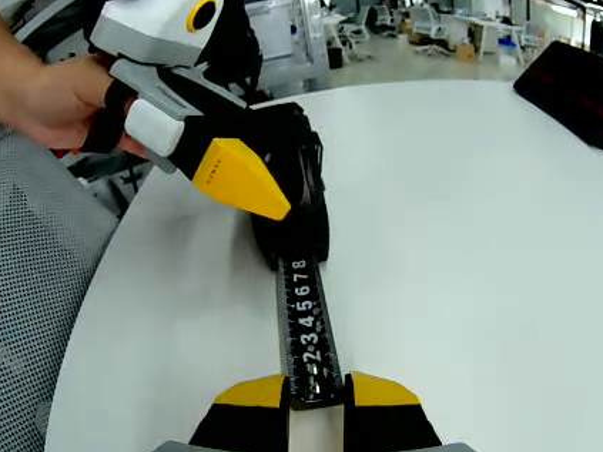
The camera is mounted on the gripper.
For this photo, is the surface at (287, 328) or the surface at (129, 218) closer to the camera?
the surface at (287, 328)
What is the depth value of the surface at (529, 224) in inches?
7.1 inches
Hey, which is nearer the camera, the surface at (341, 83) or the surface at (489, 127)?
the surface at (489, 127)
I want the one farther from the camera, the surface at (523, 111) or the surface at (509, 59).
the surface at (509, 59)
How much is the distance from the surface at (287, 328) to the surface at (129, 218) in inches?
8.9 inches
